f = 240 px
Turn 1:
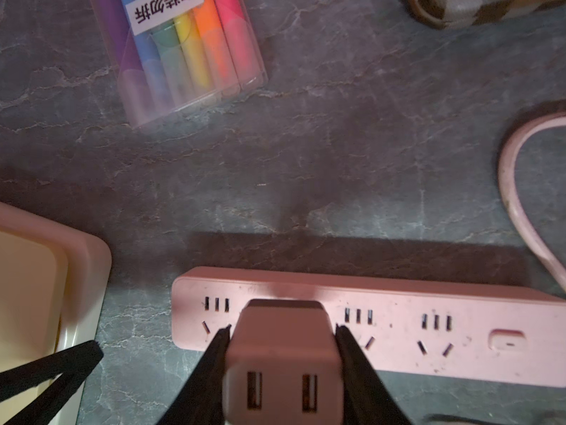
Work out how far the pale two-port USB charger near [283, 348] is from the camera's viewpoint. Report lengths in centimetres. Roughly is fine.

I'd say 8 cm.

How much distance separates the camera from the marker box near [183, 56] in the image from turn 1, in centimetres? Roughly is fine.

It's roughly 15 cm from the lens.

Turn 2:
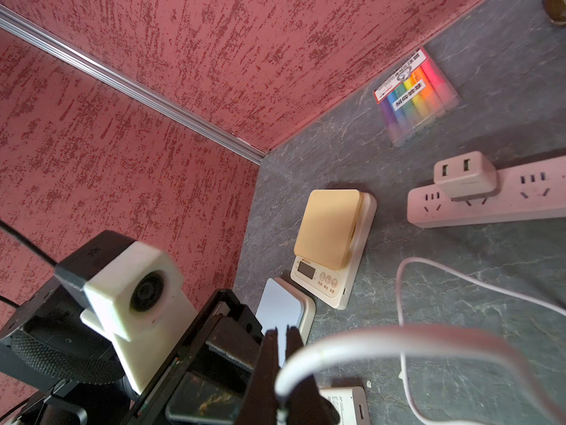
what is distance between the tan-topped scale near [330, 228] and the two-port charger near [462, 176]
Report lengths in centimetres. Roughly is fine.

Just about 20 cm.

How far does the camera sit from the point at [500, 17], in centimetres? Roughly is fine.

Maybe 32 cm.

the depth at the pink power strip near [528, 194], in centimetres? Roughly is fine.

It's 22 cm away.

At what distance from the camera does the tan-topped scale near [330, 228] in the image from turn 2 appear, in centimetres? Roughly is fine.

It's about 40 cm away.

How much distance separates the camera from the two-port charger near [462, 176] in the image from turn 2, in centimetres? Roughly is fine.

Looks like 23 cm.

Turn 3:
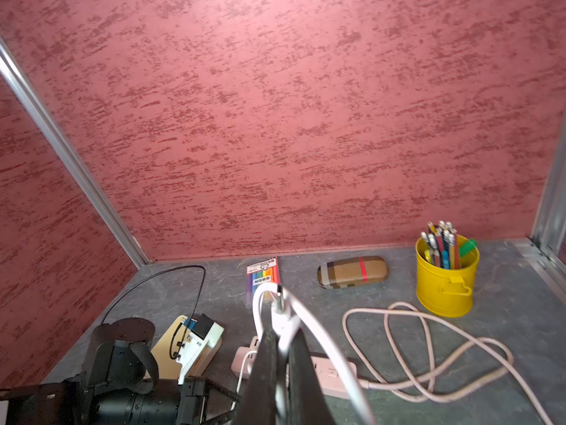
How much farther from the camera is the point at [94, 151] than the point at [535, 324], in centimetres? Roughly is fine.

Estimated 29 cm.

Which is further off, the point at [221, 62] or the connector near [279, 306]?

The point at [221, 62] is the more distant one.

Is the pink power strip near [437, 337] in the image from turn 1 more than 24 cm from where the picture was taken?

No

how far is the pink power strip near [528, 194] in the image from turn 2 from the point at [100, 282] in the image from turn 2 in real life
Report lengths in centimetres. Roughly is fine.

Close to 33 cm.

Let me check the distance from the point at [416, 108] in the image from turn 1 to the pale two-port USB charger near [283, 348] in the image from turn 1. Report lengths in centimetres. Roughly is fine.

Straight line: 16 cm.

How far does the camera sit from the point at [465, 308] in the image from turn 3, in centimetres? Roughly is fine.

Approximately 45 cm.

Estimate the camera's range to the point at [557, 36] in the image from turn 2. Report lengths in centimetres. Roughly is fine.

I'd estimate 26 cm.

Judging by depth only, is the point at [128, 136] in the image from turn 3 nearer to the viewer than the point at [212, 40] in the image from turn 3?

No

